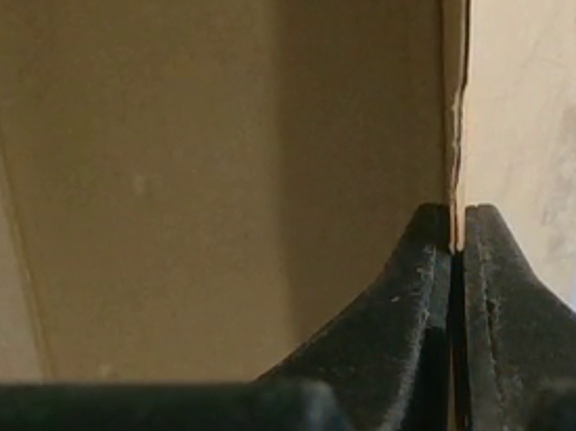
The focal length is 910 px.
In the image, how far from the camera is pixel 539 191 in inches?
21.13

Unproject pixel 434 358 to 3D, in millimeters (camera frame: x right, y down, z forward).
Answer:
(14, 13, 84)

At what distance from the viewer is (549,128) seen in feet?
1.681

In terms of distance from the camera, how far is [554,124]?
514 mm

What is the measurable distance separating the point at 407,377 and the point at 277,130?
0.374 feet

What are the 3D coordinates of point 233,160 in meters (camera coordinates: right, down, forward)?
(-0.011, -0.012, 0.197)

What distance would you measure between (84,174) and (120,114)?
0.019 m

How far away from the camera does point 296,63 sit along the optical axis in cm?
17.8

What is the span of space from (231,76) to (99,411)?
0.156 metres

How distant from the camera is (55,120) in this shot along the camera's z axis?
0.215 metres

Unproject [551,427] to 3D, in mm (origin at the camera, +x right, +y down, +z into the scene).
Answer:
(10, 8, 35)

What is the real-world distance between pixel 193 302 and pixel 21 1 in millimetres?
76

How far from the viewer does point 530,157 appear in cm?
50.4

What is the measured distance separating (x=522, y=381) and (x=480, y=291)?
1.03 inches

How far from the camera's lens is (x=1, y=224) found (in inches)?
9.01

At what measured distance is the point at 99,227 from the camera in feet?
0.732

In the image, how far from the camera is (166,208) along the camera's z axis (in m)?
0.212
